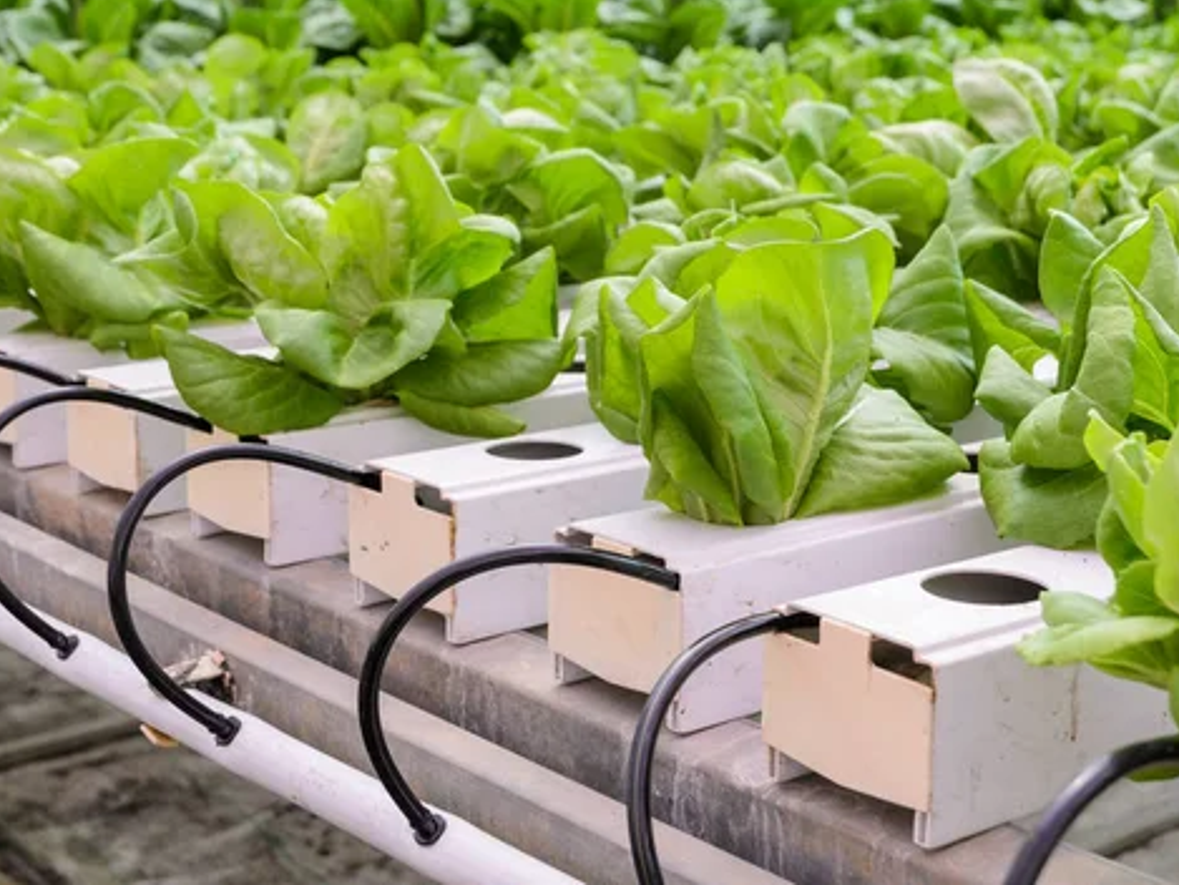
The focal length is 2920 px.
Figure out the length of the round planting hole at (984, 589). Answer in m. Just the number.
0.05
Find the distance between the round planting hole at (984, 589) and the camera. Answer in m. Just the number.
1.24
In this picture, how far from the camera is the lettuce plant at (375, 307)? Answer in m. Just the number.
1.54
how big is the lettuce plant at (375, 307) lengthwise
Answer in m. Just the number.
0.21
